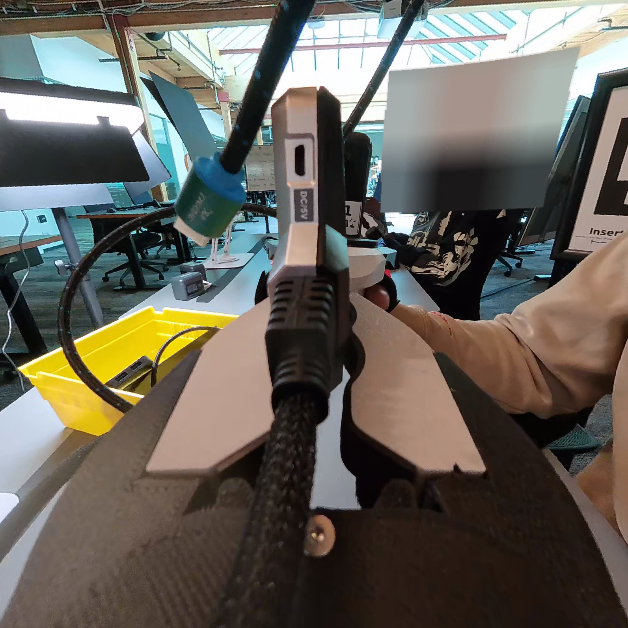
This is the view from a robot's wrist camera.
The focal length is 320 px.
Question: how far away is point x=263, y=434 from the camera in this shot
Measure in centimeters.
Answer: 6.9 centimeters

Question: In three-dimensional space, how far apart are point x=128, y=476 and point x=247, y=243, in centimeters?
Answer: 160.2 centimeters

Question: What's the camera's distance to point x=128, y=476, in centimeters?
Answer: 6.1 centimeters

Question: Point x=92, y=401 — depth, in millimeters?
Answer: 382 millimeters

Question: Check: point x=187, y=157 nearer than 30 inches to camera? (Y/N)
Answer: N

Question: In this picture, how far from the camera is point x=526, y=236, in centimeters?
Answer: 77.8 centimeters

